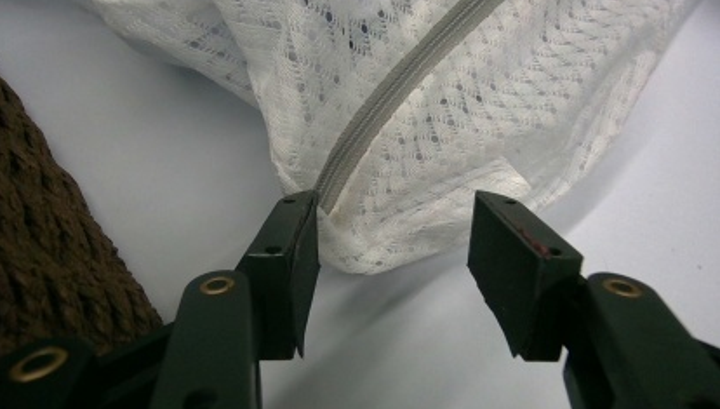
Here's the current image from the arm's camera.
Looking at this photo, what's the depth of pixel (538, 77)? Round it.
12 centimeters

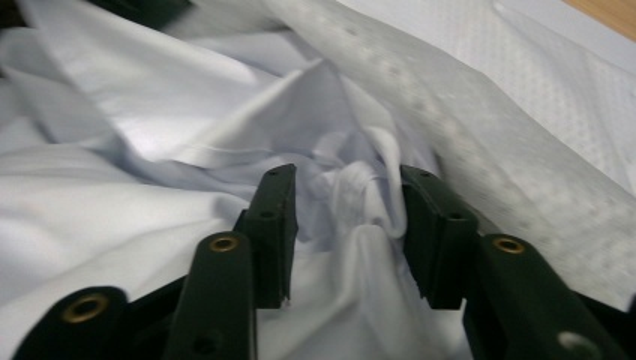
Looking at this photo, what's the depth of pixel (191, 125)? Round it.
14 centimeters

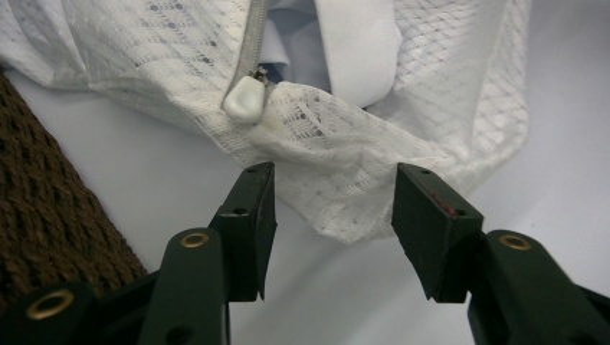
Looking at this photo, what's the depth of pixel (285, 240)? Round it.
16 centimeters

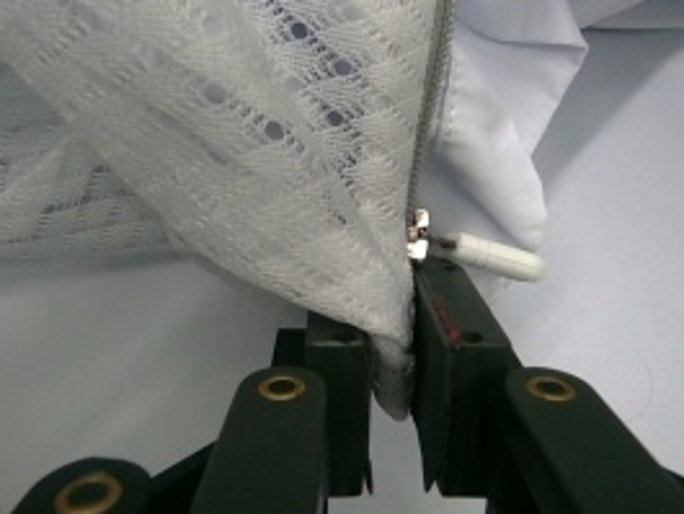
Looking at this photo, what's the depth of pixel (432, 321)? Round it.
8 centimeters

